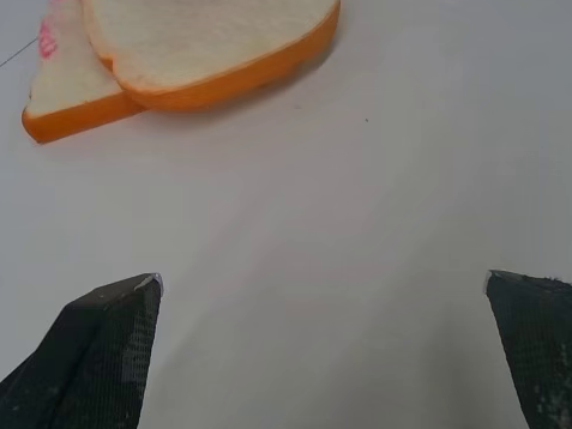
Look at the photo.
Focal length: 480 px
Input: hey which is further back, the surface at (x=234, y=303) or the bread at pixel (x=202, y=11)
Output: bread at pixel (x=202, y=11)
Input: camera to the surface at (x=362, y=326) distance pls
Report lengths in centimeters.
Output: 13.7
Input: Tell me how much more distant the surface at (x=221, y=249) is than the surface at (x=531, y=348). Report lengths in centimeters.
Output: 8.1
